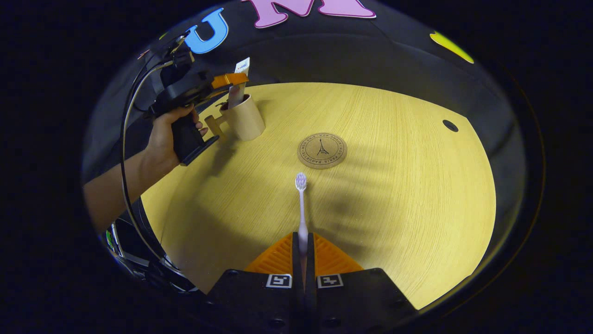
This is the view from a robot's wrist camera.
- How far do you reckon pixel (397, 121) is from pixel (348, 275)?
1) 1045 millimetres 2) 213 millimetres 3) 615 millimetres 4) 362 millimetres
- 4) 362 millimetres
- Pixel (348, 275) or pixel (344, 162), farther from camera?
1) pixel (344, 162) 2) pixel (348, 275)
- 1) pixel (344, 162)
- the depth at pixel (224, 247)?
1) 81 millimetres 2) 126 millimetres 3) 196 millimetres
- 3) 196 millimetres
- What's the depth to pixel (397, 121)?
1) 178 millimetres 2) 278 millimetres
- 2) 278 millimetres
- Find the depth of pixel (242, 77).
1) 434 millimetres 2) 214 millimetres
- 2) 214 millimetres
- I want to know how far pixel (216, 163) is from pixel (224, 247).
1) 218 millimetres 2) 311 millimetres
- 1) 218 millimetres
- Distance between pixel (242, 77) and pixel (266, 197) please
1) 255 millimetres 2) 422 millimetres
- 1) 255 millimetres
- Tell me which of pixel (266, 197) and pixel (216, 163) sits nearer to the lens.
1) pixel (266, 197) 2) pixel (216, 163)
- 1) pixel (266, 197)
